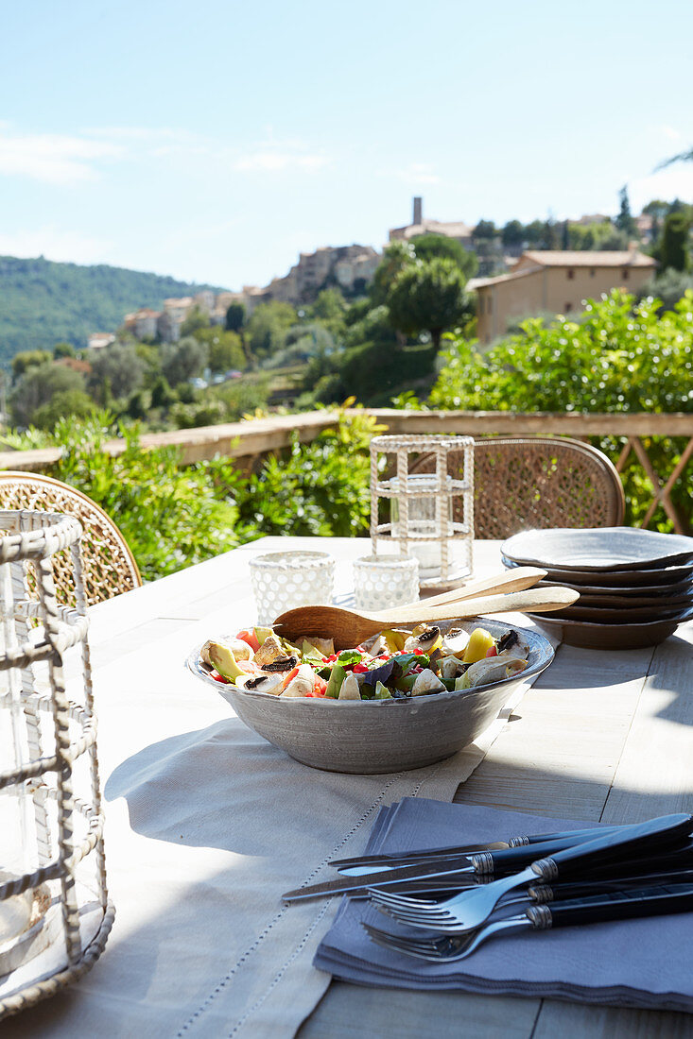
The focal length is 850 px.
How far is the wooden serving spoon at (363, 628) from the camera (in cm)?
81.5
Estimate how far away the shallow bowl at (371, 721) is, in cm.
66.5
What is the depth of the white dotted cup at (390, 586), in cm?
106.7
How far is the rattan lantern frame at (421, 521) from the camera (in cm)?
124.1
